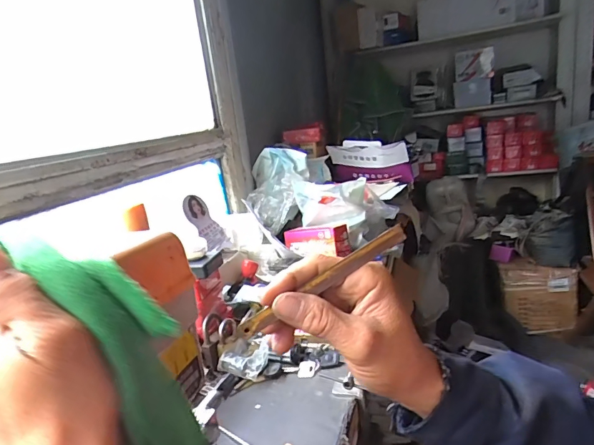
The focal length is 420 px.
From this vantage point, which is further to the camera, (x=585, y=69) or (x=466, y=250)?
(x=466, y=250)

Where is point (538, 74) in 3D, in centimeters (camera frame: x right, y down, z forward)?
(76.3, -46.9, 132.4)

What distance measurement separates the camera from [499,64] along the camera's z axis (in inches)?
52.04

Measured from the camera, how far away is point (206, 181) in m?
1.04

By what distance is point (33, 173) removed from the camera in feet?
1.80

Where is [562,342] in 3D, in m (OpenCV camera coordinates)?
(0.956, 0.432, 1.511)

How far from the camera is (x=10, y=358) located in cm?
19.7

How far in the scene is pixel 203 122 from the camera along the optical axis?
1014mm

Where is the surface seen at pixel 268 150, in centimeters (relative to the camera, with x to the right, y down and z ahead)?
(-7.7, -19.0, 110.6)

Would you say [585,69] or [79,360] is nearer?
[79,360]

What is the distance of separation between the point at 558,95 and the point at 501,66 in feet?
0.71

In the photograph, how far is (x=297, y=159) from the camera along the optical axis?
1.10 m

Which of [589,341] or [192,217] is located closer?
[192,217]

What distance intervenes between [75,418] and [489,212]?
68.24 inches

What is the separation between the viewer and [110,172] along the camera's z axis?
2.235ft

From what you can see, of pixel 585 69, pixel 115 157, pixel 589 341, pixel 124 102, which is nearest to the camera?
pixel 115 157

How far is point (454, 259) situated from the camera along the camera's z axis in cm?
165.9

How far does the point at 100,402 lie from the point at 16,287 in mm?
72

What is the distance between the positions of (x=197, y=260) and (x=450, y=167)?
1386 mm

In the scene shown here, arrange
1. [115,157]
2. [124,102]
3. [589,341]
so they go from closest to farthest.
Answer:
[115,157]
[124,102]
[589,341]

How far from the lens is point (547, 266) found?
1.47 meters

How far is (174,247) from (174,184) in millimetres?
699

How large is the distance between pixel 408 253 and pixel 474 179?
0.59m
